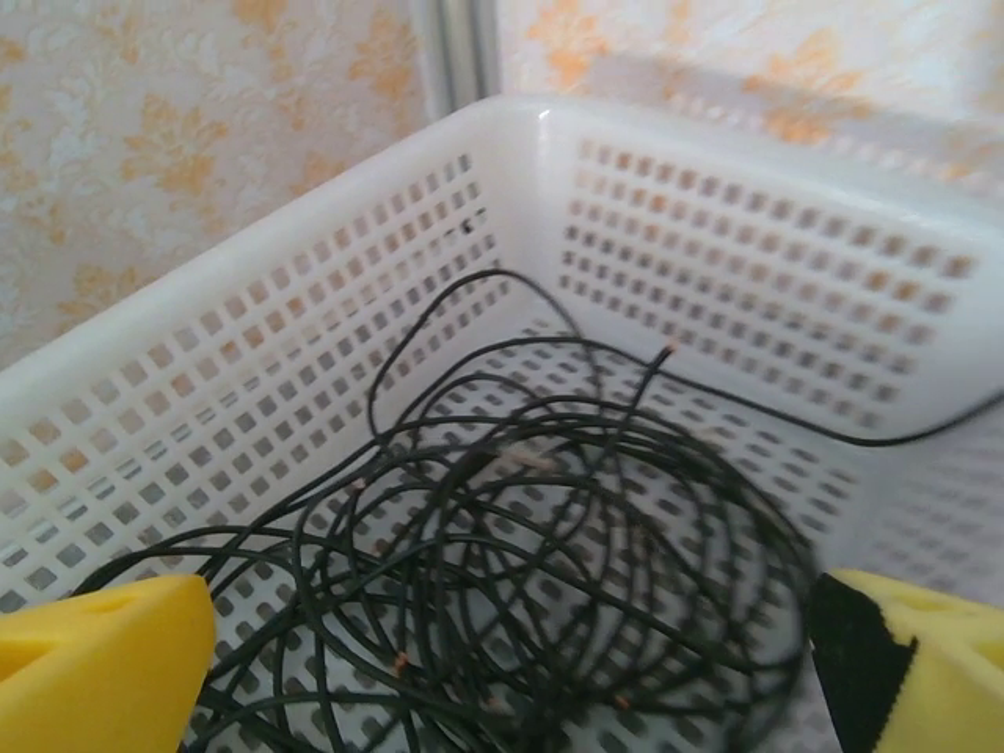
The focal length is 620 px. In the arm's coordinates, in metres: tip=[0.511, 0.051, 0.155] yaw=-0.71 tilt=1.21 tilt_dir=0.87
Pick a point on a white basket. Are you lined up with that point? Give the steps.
White basket: at (824, 289)
Where the gripper would land if lowered vertically: below the image
Error right in the image: about 0.125 m
Error up in the image: about 0.154 m
Image right, in the arm's axes = (cos(yaw), sin(yaw)) = (cos(-0.71), sin(-0.71)) = (0.758, -0.652)
Image up, in the arm's axes = (-sin(yaw), cos(yaw)) = (0.652, 0.758)
Move = error right * image right + error up * image up = 0.125 * (0.758, -0.652) + 0.154 * (0.652, 0.758) = (0.195, 0.035) m
Target = tip + move = (0.511, 0.051) + (0.195, 0.035) = (0.706, 0.086) m
Length of the move = sqrt(0.195^2 + 0.035^2) = 0.198 m
Lined up (within 0.02 m)? 0.198 >= 0.02, so no
